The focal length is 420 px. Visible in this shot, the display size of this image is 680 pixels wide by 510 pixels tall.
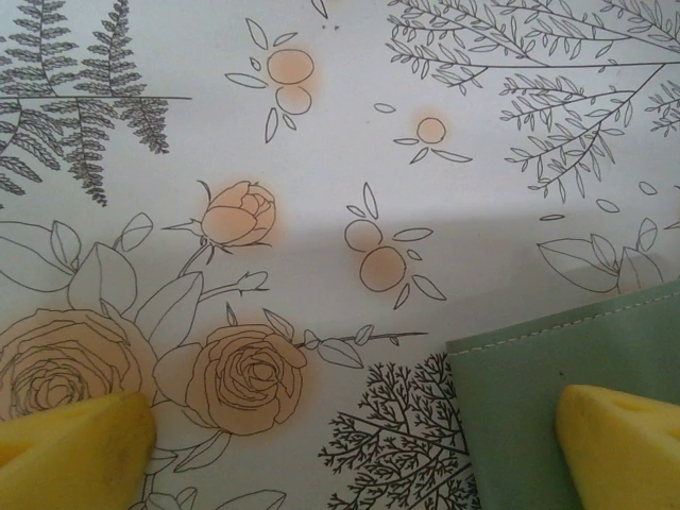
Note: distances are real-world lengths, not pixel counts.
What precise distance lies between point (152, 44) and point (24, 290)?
2.76 inches

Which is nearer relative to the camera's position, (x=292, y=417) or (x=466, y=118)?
(x=292, y=417)

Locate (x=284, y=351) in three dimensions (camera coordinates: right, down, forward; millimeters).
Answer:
(-15, 23, 101)

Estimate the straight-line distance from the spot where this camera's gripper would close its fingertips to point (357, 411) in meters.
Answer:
0.009

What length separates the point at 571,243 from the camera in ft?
0.385

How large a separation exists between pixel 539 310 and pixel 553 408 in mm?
27

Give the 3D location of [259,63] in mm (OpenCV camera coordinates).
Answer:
(-23, -53, 113)

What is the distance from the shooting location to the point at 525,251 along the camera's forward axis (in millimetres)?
115

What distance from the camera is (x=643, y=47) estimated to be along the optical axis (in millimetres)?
133

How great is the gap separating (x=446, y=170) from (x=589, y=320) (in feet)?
0.172

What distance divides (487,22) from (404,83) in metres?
0.036

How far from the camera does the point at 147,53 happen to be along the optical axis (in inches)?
4.28

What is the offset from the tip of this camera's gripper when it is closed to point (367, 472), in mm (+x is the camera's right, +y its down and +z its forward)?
(4, 18, 5)

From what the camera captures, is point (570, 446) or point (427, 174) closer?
point (570, 446)

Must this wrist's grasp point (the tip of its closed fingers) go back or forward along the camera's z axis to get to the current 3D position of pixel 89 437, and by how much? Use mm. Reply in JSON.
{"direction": "back", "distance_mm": 18}

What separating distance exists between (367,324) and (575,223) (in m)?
0.068

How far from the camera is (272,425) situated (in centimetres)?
9.8

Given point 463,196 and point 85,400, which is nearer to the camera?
point 85,400

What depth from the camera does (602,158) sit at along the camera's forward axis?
12.4 cm

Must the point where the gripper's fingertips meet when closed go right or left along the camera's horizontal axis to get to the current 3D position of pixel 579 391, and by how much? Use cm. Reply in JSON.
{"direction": "right", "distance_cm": 4.8}

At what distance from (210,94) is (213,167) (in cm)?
2.1

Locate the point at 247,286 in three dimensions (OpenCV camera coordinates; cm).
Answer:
(-2.4, 0.8, 10.2)

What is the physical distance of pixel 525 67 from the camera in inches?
4.94

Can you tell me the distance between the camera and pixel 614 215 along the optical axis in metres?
0.121

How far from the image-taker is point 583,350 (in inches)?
3.86
